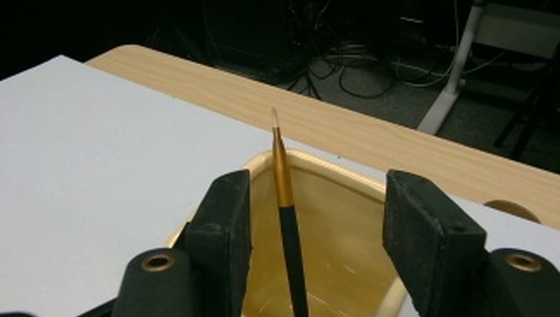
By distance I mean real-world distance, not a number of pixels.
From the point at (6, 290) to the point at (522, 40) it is 1.53 m.
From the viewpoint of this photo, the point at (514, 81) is 1.64 m away.
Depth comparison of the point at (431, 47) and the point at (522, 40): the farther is the point at (431, 47).
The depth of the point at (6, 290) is 0.24 m.
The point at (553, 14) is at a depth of 1.23 m.
